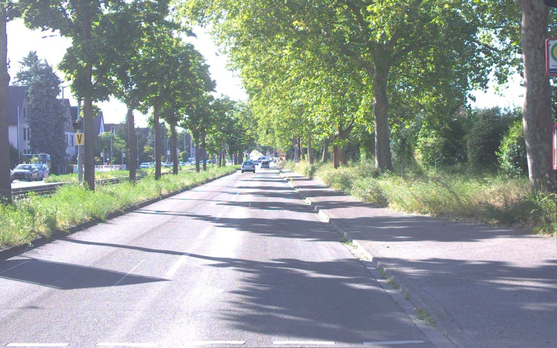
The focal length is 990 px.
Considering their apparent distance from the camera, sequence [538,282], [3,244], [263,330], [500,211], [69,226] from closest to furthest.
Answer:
[263,330] < [538,282] < [3,244] < [500,211] < [69,226]

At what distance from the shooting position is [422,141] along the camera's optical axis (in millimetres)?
68050

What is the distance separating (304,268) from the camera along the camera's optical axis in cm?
1364

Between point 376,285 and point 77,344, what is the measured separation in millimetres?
4566

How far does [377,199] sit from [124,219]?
29.8 feet

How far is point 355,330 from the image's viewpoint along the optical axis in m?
8.77

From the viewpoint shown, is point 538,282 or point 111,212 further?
point 111,212

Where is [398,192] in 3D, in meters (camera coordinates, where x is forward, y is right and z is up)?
(27.41, 3.36, -0.61)

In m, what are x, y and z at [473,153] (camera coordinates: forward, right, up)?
(56.66, 11.24, 0.95)

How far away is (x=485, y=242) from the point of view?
1595 centimetres

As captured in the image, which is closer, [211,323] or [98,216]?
[211,323]

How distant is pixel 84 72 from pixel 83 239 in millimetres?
10905

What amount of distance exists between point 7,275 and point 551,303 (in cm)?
706

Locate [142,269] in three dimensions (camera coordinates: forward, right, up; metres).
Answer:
(13.71, -1.85, -1.36)

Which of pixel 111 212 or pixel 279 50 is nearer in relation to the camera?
pixel 111 212

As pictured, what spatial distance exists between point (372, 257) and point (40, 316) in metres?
6.77

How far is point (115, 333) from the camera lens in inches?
340

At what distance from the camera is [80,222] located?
2150 centimetres

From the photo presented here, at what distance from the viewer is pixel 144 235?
774 inches

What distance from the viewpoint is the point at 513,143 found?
45.7 meters

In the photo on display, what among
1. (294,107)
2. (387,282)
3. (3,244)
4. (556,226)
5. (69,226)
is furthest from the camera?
(294,107)

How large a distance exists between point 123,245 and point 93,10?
13.4 meters

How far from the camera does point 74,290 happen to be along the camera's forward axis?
11472 mm
